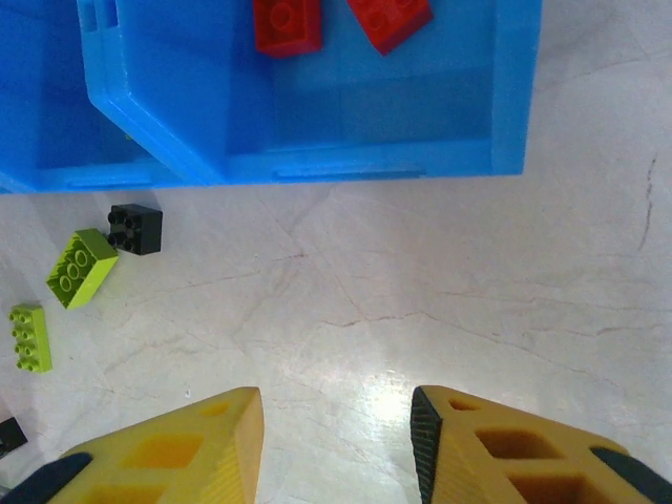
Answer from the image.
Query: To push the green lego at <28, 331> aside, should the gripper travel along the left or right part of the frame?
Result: Left.
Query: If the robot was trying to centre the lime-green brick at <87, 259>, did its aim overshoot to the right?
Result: Yes.
